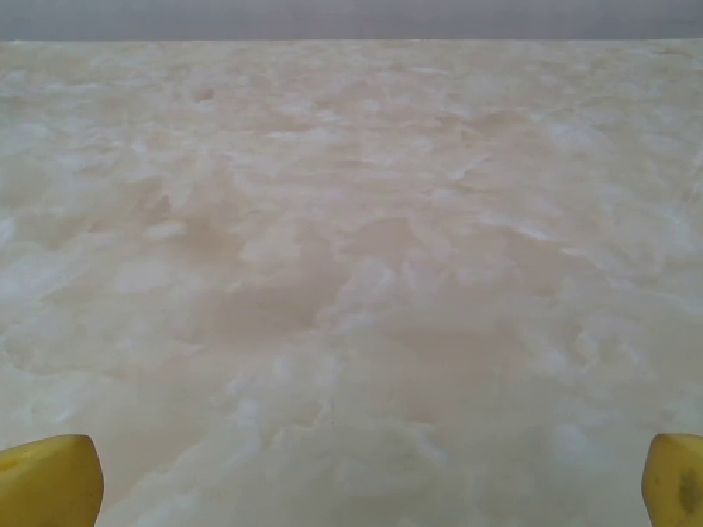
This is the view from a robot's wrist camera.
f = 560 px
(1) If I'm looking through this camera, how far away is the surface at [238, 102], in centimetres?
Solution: ~35.4 cm
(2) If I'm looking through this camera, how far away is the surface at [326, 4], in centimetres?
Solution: ~42.0 cm
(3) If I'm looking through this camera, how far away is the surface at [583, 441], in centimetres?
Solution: ~18.7 cm
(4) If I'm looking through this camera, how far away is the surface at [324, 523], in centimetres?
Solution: ~17.2 cm
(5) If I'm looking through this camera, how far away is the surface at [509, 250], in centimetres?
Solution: ~25.2 cm
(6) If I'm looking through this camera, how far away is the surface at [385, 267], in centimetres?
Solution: ~24.8 cm
